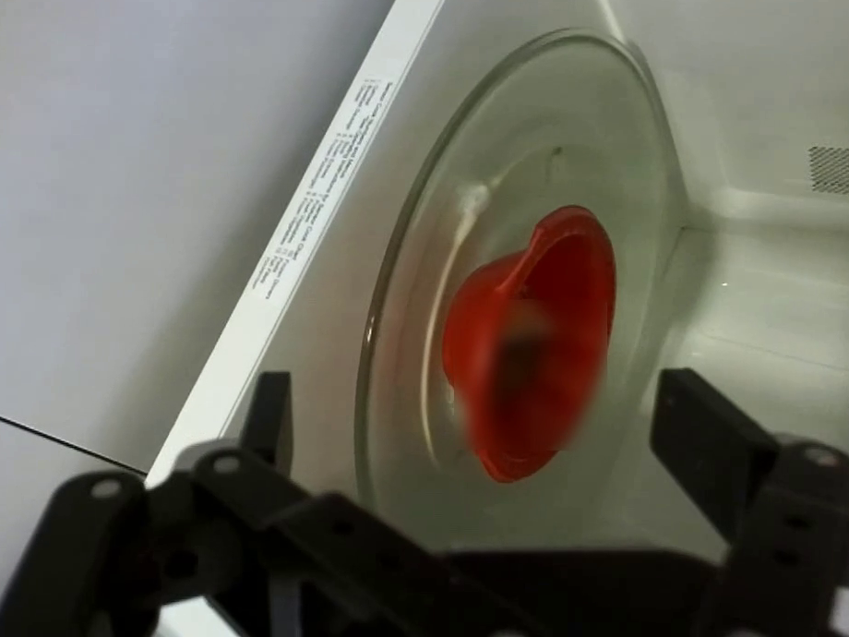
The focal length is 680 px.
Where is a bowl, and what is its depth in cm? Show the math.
Location: (479, 308)
Opposite edges: (497, 481), (550, 213)
Apparent size = √((550 − 497)² + (481 − 213)²) = 273 px
Actual size ≈ 13.8 cm
Depth = focal length × actual size / apparent size = 680 × 13.8 / 273 = 34.4 cm
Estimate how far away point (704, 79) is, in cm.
46.6
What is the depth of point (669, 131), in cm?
51.4
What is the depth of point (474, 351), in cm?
31.6
